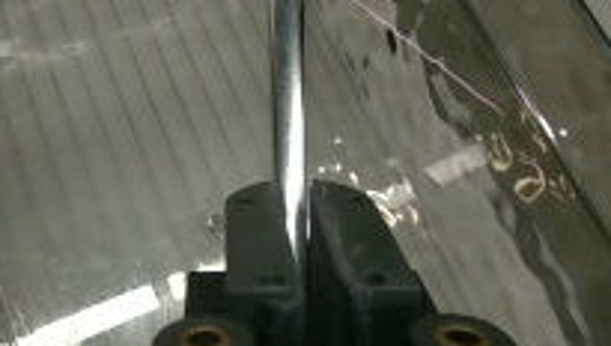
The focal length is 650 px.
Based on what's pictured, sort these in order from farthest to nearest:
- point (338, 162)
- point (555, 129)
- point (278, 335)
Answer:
point (338, 162), point (555, 129), point (278, 335)

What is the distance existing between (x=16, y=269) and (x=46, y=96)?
0.214 ft

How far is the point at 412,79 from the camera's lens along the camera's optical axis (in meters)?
0.225

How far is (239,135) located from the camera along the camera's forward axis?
0.240 metres

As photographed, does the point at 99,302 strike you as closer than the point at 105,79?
Yes

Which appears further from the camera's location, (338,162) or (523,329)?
(338,162)

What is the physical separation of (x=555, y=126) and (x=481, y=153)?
34mm

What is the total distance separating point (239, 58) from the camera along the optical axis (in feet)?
0.833

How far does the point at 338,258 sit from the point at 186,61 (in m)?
0.179

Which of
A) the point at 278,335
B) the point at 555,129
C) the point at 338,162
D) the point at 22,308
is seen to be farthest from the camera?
the point at 338,162

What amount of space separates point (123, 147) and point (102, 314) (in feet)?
0.198

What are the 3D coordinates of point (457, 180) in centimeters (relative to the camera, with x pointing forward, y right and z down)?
(21.9, 4.9, 0.3)

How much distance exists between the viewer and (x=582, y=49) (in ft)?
0.665

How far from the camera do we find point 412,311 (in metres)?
0.079

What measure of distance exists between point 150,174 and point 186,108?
30 millimetres

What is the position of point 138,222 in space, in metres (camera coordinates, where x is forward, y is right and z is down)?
(0.218, -0.058, 0.017)

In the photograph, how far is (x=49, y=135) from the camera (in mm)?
223

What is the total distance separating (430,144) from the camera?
0.744ft

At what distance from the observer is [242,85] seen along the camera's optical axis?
9.83 inches

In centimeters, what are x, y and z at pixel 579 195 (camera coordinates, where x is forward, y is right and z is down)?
(17.5, 7.0, 0.6)

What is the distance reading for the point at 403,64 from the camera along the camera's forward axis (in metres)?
0.227

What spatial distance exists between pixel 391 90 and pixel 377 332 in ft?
0.556

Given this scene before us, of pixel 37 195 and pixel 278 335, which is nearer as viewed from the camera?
pixel 278 335
